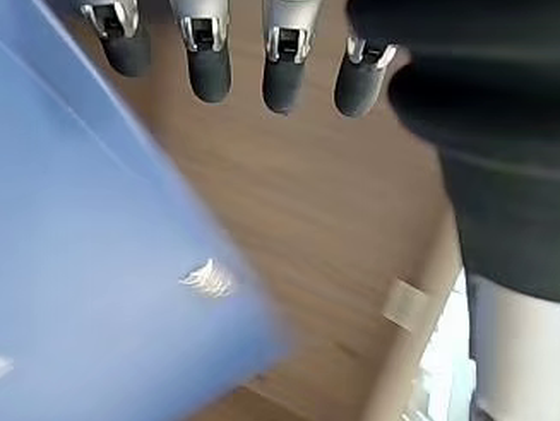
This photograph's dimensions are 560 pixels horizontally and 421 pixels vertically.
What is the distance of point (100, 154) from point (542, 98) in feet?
0.305

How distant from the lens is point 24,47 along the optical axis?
0.092m

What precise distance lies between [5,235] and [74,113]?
3.9 cm

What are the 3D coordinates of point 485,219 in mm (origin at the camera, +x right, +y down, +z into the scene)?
(23, 1, 63)

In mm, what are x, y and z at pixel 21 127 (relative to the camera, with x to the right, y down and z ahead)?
(-52, -17, 105)

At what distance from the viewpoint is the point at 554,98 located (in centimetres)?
5.3

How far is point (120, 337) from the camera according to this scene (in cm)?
19.4

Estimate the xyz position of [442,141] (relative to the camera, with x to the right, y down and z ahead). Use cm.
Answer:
(1.8, -0.8, 6.3)

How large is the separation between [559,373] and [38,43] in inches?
3.69

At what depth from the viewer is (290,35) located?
0.508 ft

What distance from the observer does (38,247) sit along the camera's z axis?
13.4 centimetres

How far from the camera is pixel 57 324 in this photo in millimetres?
164

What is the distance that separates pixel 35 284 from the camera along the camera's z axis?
0.473 ft

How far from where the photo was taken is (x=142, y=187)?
0.135 m

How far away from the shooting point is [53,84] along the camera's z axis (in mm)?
100
